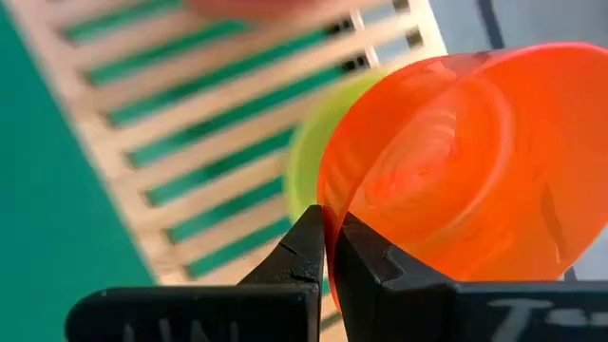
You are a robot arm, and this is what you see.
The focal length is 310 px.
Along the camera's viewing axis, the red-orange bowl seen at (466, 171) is 144 mm out.
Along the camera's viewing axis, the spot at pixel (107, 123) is 188 mm out.
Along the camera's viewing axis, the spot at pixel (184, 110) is 196 mm out.
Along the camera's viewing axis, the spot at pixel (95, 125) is 187 mm out.
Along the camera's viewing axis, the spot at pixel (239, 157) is 206 mm out.
